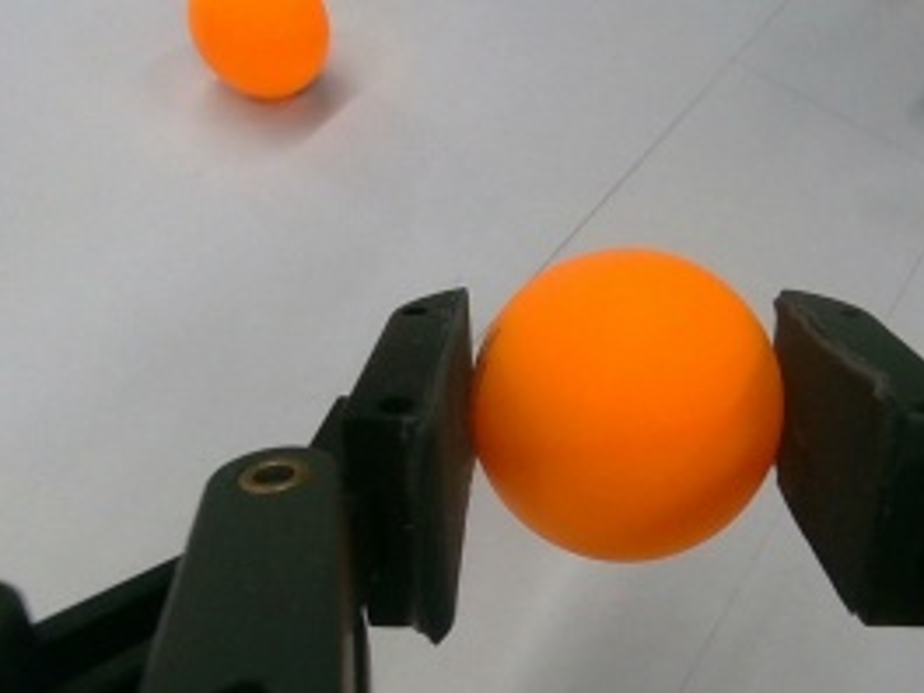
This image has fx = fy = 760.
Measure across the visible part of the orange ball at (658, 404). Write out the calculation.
True size: about 4.2 cm
Edge pixels: (474, 404), (782, 404)
Size in pixels = 782 - 474 = 308 px
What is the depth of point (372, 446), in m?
0.08
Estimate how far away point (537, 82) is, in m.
0.26
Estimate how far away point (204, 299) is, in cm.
20.5
